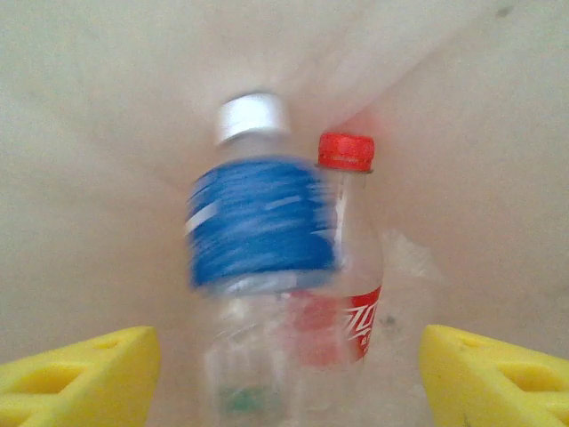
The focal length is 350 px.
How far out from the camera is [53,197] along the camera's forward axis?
13.1 centimetres

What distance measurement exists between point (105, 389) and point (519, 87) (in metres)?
0.15

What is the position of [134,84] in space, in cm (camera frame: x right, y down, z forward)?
(-5.6, -4.6, 12.6)

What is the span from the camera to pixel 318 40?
0.428ft

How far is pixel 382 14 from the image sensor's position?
11.6 cm

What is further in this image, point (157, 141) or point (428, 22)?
point (157, 141)

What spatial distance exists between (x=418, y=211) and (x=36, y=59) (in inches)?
6.30

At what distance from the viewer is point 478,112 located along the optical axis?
0.452 feet

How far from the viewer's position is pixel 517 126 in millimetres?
131

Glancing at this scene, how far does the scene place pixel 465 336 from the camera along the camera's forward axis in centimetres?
8.2

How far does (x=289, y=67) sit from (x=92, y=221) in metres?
0.10

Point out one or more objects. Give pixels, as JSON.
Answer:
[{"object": "blurred blue-labelled bottle", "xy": [259, 227]}, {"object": "red-capped clear bottle", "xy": [356, 258]}]

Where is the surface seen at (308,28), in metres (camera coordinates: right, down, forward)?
(0.007, -0.066, 0.126)

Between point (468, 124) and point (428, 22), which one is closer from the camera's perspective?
point (428, 22)

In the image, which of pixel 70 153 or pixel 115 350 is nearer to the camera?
pixel 115 350

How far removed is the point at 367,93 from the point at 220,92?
0.06 meters

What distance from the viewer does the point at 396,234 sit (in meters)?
0.18

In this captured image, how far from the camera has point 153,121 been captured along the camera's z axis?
0.14m
